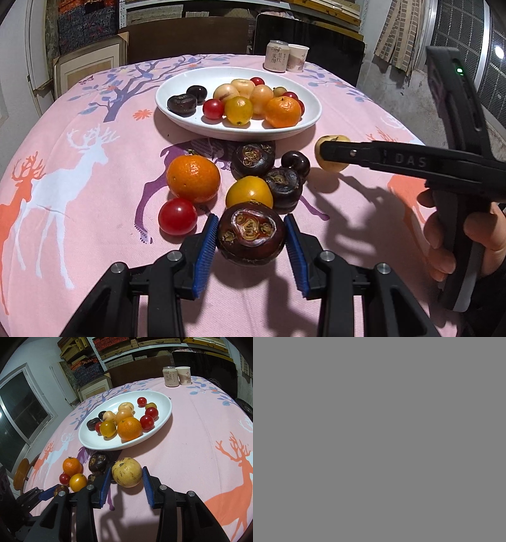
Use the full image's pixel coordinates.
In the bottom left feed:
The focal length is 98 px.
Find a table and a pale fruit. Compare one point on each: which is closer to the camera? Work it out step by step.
Table: at (198, 431), depth ≈ 15.7 cm
Pale fruit: at (127, 472), depth ≈ 10.6 cm
Compare the depths: 10.6 < 15.7
Closer to the camera: pale fruit
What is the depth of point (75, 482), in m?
0.14
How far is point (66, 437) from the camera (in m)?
0.34
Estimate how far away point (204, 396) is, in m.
0.22
